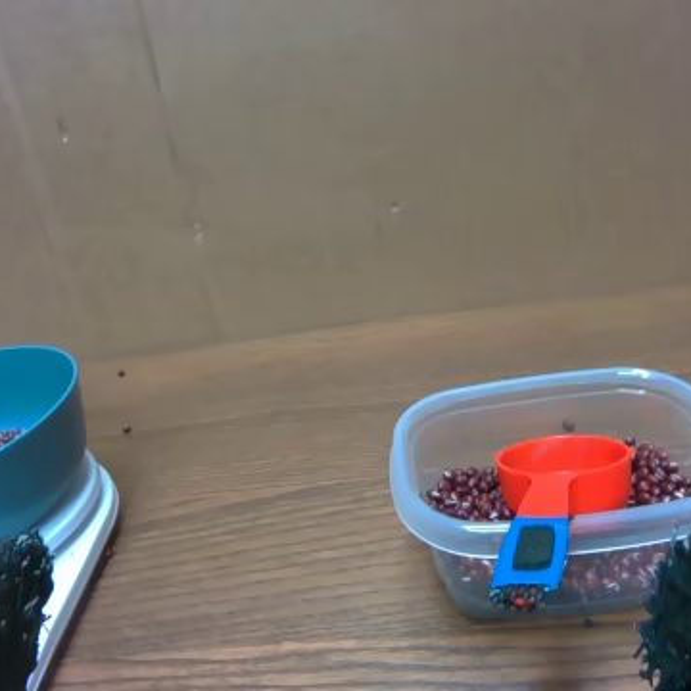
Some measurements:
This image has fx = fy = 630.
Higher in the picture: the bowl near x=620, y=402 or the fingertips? In the picture, the bowl near x=620, y=402 appears higher than the fingertips.
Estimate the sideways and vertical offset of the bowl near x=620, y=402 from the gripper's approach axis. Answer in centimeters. You'd move 14.1 centimeters to the right and 9.8 centimeters down.
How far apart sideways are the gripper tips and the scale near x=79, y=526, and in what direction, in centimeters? Best guess: 16.3 centimeters to the left.
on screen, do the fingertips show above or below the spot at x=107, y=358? The fingertips appear below the spot at x=107, y=358 in the frame.
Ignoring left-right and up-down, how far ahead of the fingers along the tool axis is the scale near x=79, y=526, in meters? Something like 0.210 meters.
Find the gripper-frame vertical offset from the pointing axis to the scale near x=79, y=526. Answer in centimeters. It's 17.5 centimeters down.
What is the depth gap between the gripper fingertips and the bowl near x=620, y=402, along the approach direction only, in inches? Close to 8.8 inches.
